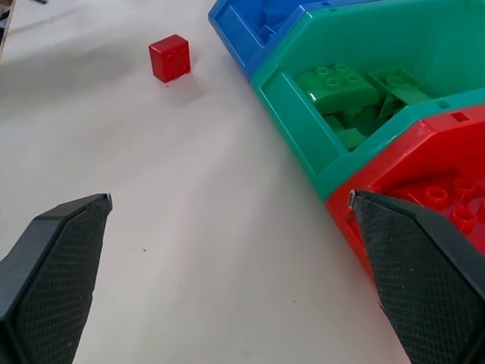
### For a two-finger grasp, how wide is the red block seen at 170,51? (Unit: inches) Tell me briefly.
The red block seen at 170,51 measures 1.3 inches across.

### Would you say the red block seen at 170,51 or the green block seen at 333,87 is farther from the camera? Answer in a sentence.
When the red block seen at 170,51 and the green block seen at 333,87 are compared by camera distance, the farther is the red block.

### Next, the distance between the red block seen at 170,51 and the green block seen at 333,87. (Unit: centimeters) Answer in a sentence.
The distance separating the red block seen at 170,51 and the green block seen at 333,87 is roughly 14.6 centimeters.

